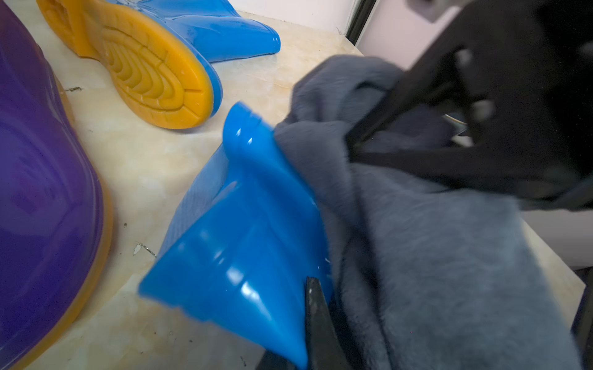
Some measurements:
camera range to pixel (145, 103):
196 mm
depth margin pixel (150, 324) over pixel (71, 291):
25 mm
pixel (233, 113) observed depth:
119 mm
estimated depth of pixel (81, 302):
108 mm
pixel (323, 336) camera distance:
68 mm
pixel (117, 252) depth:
143 mm
